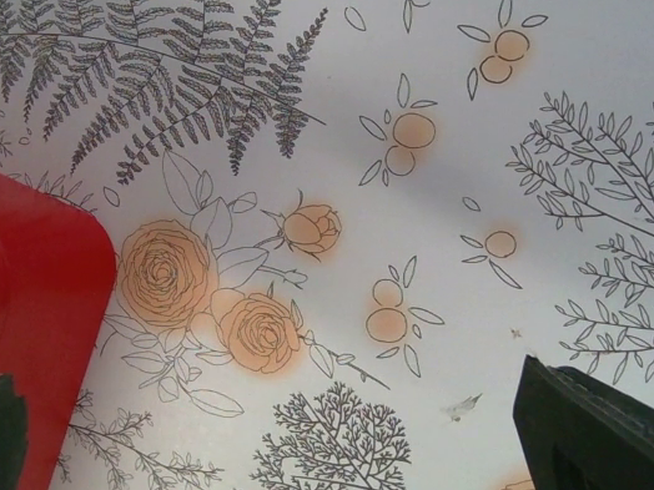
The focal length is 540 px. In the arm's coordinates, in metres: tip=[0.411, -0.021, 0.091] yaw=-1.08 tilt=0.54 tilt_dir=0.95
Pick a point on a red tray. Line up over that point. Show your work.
Red tray: at (5, 242)
Going straight down, the gripper lands at: (350, 326)
Error right in the picture ≈ -0.088 m
Error up in the picture ≈ 0.029 m
Picture right, in the arm's axes = (cos(yaw), sin(yaw)) = (cos(-1.08), sin(-1.08)) = (0.471, -0.882)
Picture up, in the arm's axes = (-sin(yaw), cos(yaw)) = (0.882, 0.471)
Move = error right × picture right + error up × picture up = -0.088 × (0.471, -0.882) + 0.029 × (0.882, 0.471) = (-0.016, 0.091) m
Target = tip + move = (0.411, -0.021) + (-0.016, 0.091) = (0.395, 0.070) m
Distance to move = √((-0.016)² + 0.091²) = 0.092 m
Lined up already (within 0.02 m)? 0.092 ≥ 0.02, so no
